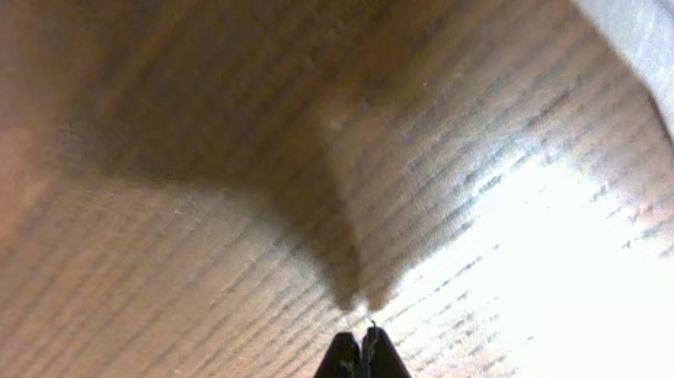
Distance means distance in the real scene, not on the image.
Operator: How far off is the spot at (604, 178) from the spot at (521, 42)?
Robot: 3.0 centimetres
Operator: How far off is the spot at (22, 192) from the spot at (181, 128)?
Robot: 3.8 centimetres
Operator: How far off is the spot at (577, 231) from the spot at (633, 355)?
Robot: 3.9 centimetres
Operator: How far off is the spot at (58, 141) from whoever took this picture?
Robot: 9.0 centimetres
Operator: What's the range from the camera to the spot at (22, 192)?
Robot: 9.6 centimetres
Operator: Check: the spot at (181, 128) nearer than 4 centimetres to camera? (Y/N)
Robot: N
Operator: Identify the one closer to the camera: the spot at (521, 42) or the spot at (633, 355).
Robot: The spot at (521, 42)
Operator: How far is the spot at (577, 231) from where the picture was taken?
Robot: 9.0 centimetres
